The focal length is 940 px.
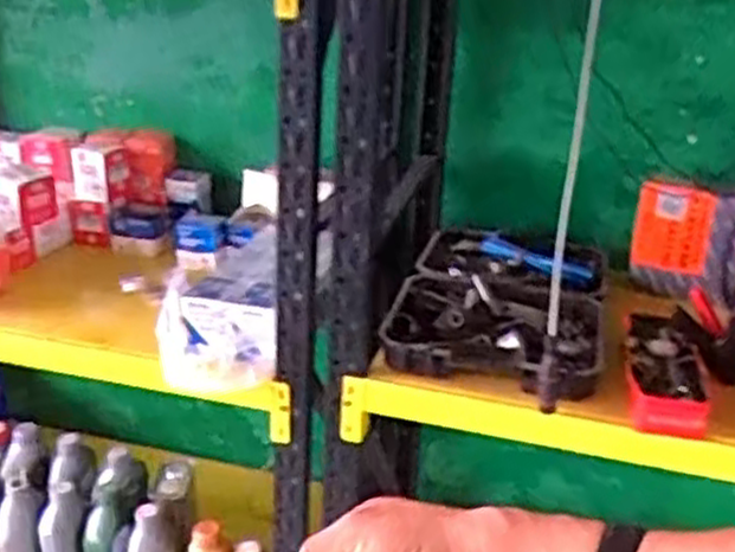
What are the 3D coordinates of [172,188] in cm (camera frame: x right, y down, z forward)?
(-35.4, -15.8, 171.4)

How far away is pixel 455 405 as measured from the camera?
3.885 ft

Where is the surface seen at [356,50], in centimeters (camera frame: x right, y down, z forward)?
(-1.1, -24.4, 101.4)

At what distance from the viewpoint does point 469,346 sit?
122.2 centimetres

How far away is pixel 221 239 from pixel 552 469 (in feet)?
2.528

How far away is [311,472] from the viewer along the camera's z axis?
137.2 centimetres

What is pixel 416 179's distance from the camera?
4.842 ft

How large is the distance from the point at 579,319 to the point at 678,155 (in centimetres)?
33.6

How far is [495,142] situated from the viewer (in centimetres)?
160.5

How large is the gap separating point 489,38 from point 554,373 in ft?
2.055

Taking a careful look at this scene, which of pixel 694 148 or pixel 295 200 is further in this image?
pixel 694 148

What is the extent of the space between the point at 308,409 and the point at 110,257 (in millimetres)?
567

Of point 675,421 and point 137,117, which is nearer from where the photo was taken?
point 675,421

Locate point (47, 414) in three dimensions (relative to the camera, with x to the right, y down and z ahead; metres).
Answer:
(-0.706, 0.305, 2.098)

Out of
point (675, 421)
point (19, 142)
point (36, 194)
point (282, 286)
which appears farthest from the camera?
point (19, 142)

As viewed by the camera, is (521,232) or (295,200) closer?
(295,200)

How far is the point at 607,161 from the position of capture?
4.869ft

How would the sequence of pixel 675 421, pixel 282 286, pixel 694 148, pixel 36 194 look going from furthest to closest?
pixel 36 194 → pixel 694 148 → pixel 282 286 → pixel 675 421

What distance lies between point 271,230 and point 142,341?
289mm

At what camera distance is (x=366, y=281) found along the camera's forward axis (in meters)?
1.225

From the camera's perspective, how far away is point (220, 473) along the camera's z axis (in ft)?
5.506

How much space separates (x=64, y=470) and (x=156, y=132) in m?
0.643

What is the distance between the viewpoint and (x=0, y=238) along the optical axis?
61.53 inches
